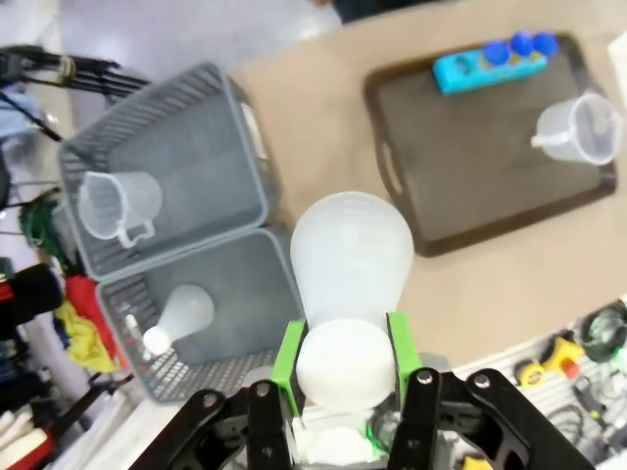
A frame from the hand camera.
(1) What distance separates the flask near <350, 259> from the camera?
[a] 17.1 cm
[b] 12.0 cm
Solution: a
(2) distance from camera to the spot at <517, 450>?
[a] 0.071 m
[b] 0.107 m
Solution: a
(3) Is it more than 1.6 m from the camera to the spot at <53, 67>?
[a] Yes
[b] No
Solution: b
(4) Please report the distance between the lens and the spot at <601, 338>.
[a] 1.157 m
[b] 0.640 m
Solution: b
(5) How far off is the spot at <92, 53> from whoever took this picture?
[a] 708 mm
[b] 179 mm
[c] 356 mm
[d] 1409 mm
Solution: d
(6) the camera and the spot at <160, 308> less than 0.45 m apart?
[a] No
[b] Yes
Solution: a
